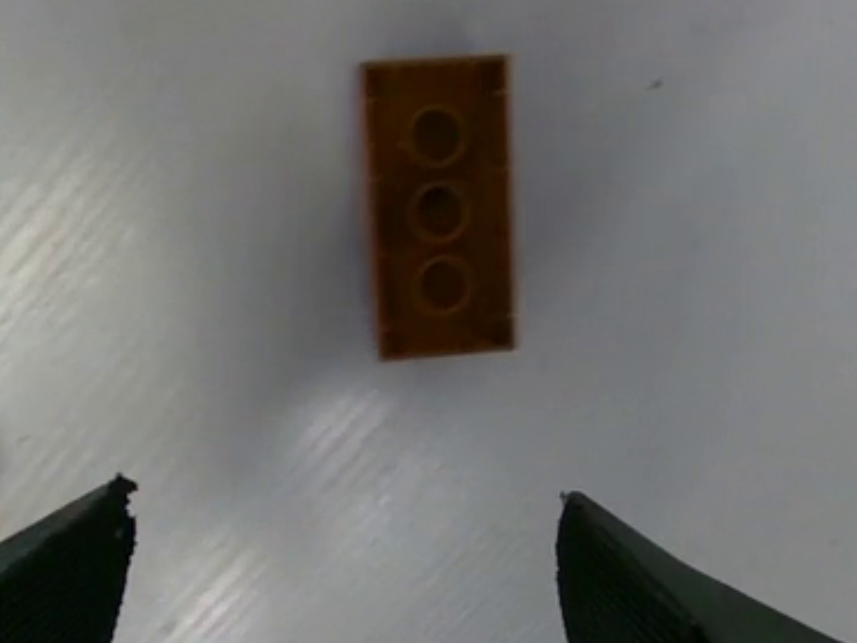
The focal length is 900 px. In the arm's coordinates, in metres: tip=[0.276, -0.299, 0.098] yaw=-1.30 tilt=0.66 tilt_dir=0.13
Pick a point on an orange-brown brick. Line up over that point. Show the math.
Orange-brown brick: at (436, 114)
Spot straight below the gripper: (318, 388)
Error right in the image: about 0.024 m
Error up in the image: about 0.067 m
Image right, in the arm's axes = (cos(yaw), sin(yaw)) = (cos(-1.30), sin(-1.30)) = (0.267, -0.964)
Image up, in the arm's axes = (-sin(yaw), cos(yaw)) = (0.964, 0.267)
Move = error right * image right + error up * image up = 0.024 * (0.267, -0.964) + 0.067 * (0.964, 0.267) = (0.071, -0.005) m
Target = tip + move = (0.276, -0.299) + (0.071, -0.005) = (0.347, -0.304) m
Length of the move = sqrt(0.071^2 + (-0.005)^2) = 0.071 m
Lined up before moving (within 0.02 m)? 0.071 >= 0.02, so no
